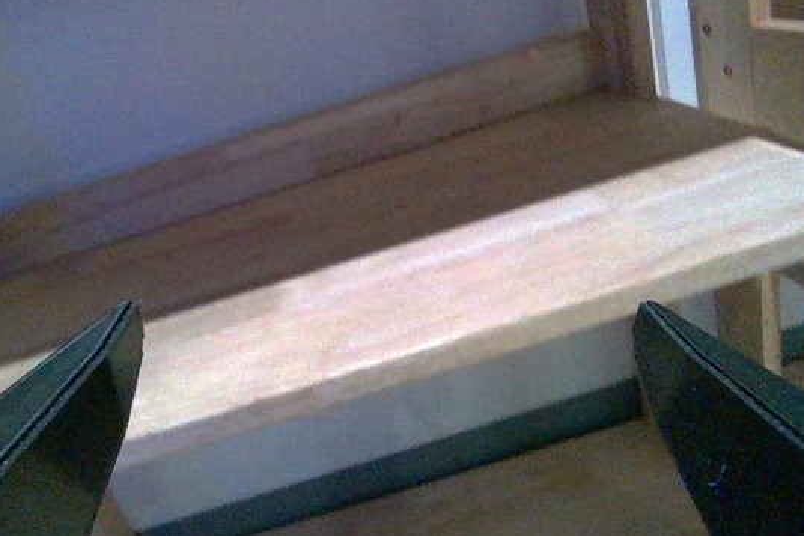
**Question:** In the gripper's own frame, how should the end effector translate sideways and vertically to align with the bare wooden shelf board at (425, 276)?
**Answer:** 2in right, then 6in down

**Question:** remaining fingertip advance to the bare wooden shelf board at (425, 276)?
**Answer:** 8in

